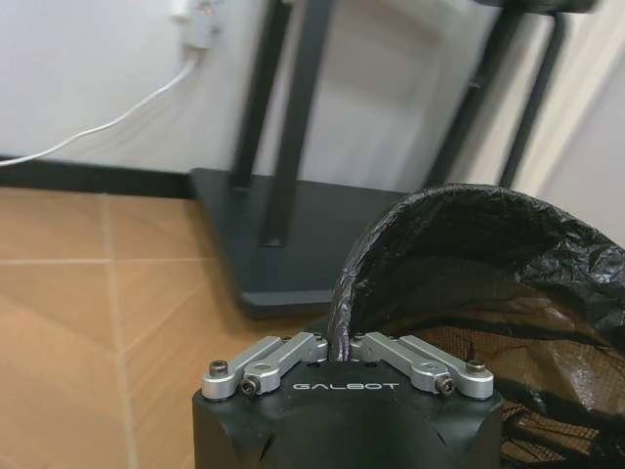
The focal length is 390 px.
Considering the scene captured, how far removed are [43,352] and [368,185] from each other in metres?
0.87

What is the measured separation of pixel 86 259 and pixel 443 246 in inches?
22.10

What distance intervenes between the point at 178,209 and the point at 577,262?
0.75m

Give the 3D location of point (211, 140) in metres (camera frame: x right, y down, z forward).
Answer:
(-0.219, -0.214, 0.826)

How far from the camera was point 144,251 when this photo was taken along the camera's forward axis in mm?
667

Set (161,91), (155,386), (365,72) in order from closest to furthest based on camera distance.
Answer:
1. (155,386)
2. (161,91)
3. (365,72)

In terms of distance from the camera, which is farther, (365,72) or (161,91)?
(365,72)

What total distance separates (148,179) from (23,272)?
1.047 feet

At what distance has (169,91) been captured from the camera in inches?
29.05

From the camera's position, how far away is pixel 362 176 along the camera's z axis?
1.09 meters

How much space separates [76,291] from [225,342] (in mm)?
221

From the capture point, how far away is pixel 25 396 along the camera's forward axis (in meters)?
0.39

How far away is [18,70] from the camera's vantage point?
618 mm

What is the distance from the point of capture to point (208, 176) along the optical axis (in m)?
0.80

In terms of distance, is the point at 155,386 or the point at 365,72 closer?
the point at 155,386

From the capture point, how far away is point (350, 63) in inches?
34.81

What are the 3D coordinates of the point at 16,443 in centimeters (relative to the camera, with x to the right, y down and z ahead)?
(-27.5, 18.8, 35.4)

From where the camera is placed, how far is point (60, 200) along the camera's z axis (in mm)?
723

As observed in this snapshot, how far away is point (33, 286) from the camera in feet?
1.72

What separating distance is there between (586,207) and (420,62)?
654 mm

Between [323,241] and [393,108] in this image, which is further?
[393,108]

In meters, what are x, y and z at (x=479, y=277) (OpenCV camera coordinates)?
(0.122, 0.028, 0.284)

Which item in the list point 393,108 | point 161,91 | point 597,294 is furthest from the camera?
point 393,108
